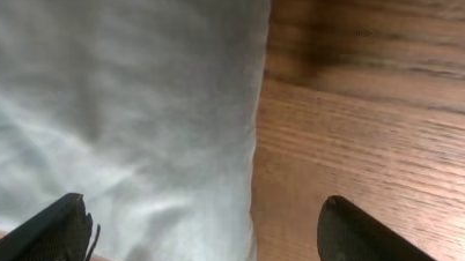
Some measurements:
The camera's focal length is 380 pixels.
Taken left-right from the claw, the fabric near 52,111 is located 5.9 cm to the left.
